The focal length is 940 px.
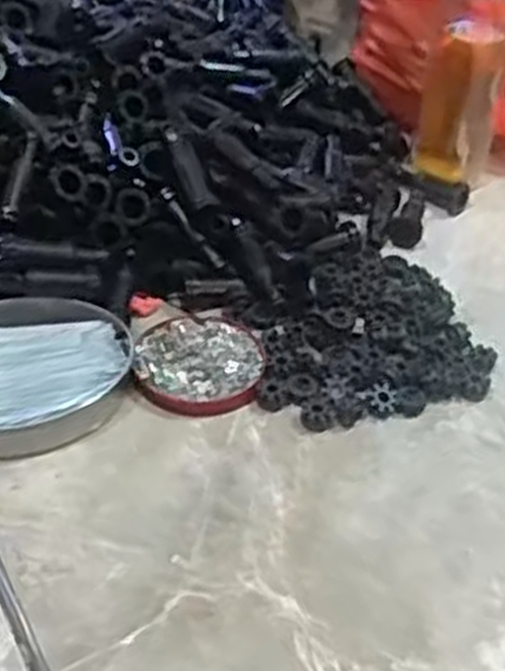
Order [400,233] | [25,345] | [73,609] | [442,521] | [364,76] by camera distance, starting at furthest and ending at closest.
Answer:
[364,76], [400,233], [25,345], [442,521], [73,609]

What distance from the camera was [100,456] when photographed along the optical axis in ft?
1.74

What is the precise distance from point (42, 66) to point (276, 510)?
15.29 inches

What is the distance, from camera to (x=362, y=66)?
839 millimetres

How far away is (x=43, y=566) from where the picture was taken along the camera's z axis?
0.47 m

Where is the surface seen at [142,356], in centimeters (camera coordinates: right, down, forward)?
(-6.7, 1.3, 58.0)

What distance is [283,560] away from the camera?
1.573 ft

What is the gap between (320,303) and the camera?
61.9cm

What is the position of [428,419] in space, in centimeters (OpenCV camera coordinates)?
(10.7, 5.1, 56.9)

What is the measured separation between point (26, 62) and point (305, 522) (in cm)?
39.7

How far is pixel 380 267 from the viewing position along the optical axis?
670 mm

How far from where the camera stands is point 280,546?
486 millimetres

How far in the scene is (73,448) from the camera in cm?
53.6

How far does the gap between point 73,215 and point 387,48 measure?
1.159 ft

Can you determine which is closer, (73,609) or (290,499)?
(73,609)

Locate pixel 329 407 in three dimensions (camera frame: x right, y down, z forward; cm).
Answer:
(4.5, 4.3, 55.8)

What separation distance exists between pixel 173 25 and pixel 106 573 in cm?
52.7

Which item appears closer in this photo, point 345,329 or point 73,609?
point 73,609

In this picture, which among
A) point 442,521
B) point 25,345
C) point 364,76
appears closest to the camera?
point 442,521

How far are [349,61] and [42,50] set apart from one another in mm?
272

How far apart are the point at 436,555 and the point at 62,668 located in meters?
0.20

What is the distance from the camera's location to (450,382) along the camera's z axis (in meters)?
0.58

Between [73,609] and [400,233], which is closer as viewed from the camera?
[73,609]
